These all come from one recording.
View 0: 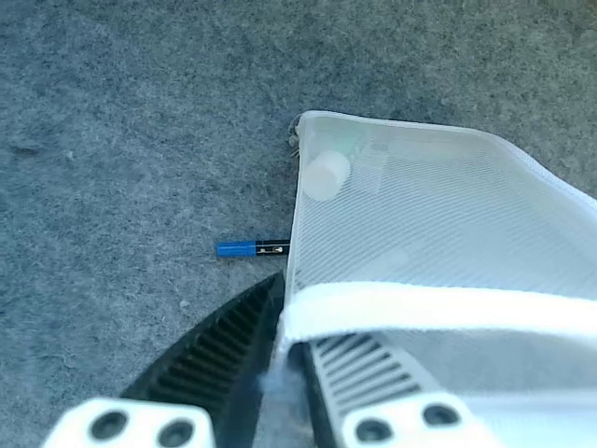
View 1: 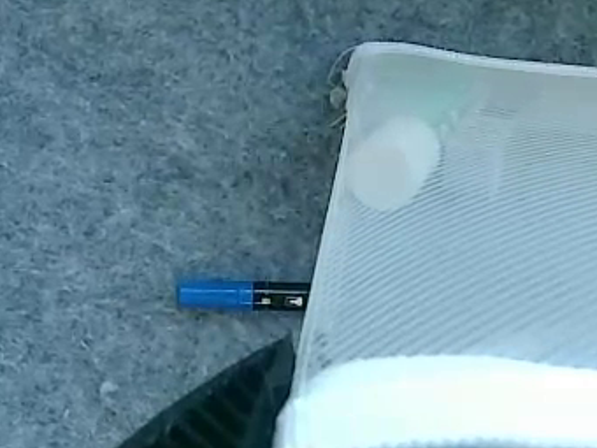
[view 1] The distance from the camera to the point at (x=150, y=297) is 27.0 centimeters.
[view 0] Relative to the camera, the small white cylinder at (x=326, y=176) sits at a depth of 26.0 centimeters.
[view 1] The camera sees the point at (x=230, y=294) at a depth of 26.9 centimeters.
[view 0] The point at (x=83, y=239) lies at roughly 26.2 centimeters from the camera.
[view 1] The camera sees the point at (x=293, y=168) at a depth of 27.5 centimeters.
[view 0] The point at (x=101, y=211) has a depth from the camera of 26.3 centimeters.
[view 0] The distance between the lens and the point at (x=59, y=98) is 25.8 centimeters.
